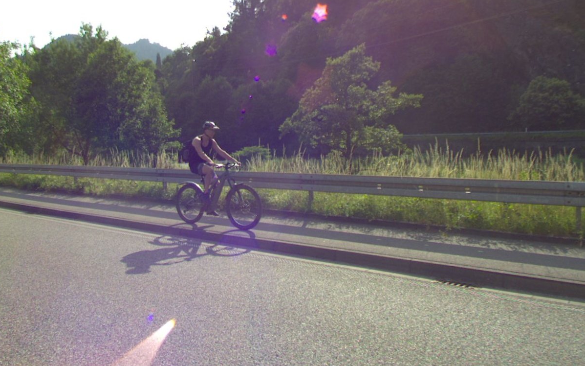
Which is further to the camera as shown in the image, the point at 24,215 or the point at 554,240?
the point at 24,215

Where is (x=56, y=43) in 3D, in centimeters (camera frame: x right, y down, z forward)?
(-2247, -1286, 4318)

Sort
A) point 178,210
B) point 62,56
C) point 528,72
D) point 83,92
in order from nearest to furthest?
point 178,210, point 83,92, point 62,56, point 528,72

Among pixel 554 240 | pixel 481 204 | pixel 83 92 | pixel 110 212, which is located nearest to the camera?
pixel 554 240

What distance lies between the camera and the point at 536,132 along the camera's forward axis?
7526 cm

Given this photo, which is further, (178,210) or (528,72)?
(528,72)

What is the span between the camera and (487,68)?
8183 centimetres

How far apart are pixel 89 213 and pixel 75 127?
107ft

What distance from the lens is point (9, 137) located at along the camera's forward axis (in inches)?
1192

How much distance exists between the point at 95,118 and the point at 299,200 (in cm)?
3228

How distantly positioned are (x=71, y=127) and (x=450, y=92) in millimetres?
63653

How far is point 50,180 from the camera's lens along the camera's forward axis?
14.5 m

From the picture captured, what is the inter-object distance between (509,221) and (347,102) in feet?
69.4

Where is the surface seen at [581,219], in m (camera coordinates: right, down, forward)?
(3.70, 0.44, 7.01)

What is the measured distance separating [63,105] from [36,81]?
3.34 meters

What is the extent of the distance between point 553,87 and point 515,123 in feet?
22.8

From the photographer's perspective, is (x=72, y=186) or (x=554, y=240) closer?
(x=554, y=240)

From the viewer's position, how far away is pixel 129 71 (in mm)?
40119

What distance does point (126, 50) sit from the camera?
1592 inches

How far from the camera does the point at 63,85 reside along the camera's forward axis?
4553 cm

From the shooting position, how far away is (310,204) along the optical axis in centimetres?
905

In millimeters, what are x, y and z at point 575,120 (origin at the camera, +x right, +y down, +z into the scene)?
(39100, -8776, 74248)

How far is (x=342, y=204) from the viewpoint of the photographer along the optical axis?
888 cm
